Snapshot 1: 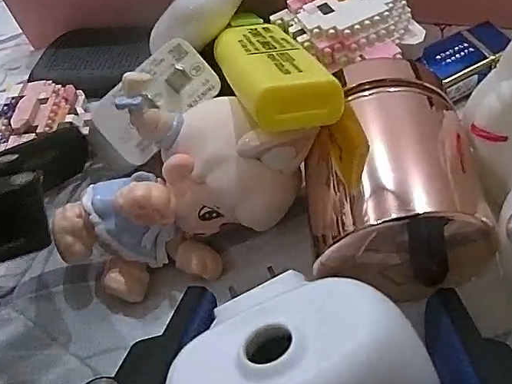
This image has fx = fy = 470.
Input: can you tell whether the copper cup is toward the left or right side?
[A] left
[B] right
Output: [B] right
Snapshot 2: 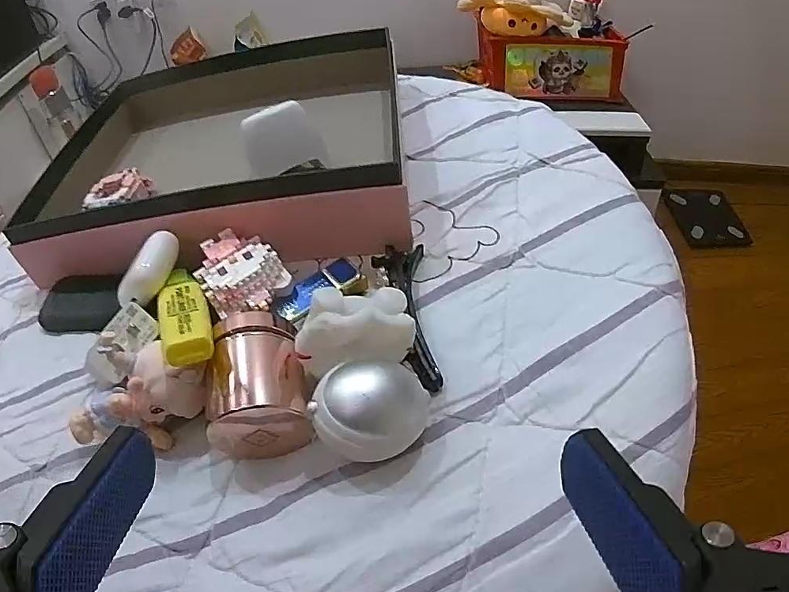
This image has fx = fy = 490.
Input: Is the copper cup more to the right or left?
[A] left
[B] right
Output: [A] left
